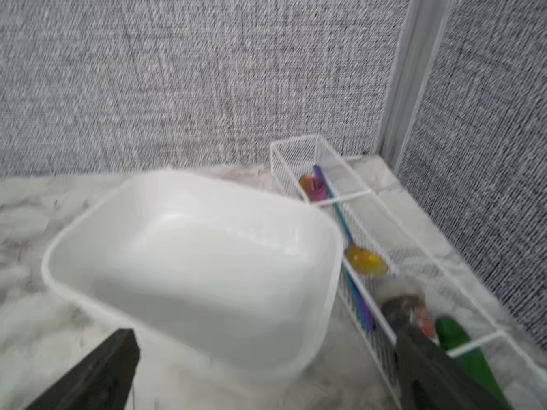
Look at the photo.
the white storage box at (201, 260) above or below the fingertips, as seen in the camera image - above
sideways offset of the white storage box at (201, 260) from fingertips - 8 centimetres to the left
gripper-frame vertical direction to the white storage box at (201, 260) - down
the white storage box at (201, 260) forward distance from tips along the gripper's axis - 18 centimetres
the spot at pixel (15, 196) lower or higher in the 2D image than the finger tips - higher
